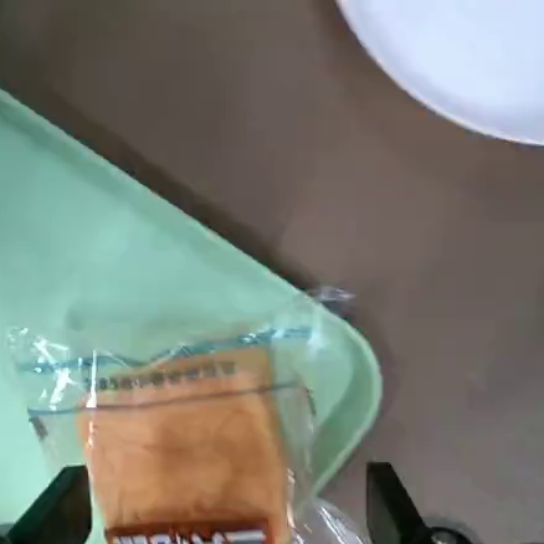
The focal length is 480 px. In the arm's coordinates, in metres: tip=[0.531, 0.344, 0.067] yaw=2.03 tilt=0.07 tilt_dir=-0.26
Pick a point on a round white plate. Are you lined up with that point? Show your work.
Round white plate: pixel (532, 71)
Where the gripper would land: (235, 453)
Error right in the image ≈ 0.112 m
Error up in the image ≈ 0.134 m
Image right, in the arm's axes = (cos(yaw), sin(yaw)) = (cos(2.03), sin(2.03)) = (-0.443, 0.896)
Image up, in the arm's axes = (-sin(yaw), cos(yaw)) = (-0.896, -0.443)
Move = error right × image right + error up × image up = 0.112 × (-0.443, 0.896) + 0.134 × (-0.896, -0.443) = (-0.170, 0.041) m
Goal = tip + move = (0.531, 0.344) + (-0.170, 0.041) = (0.361, 0.385) m
Distance to move = √((-0.170)² + 0.041²) = 0.175 m
Lined up (within 0.02 m)? 0.175 ≥ 0.02, so no
